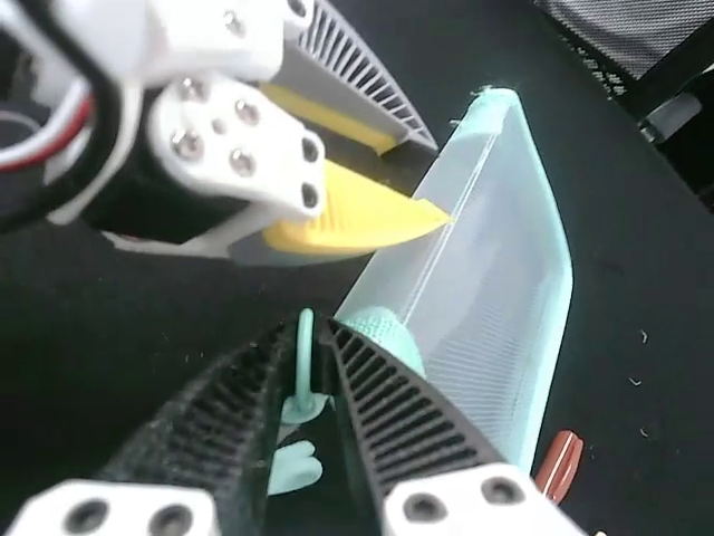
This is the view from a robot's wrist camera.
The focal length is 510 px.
> What's the range from the camera to the surface at (481,120)?
about 24.0 centimeters
> Between the surface at (617,314) and the surface at (639,31), which is at greater depth?
the surface at (639,31)
> Farther one, the surface at (209,361) or the surface at (424,496)?
the surface at (209,361)
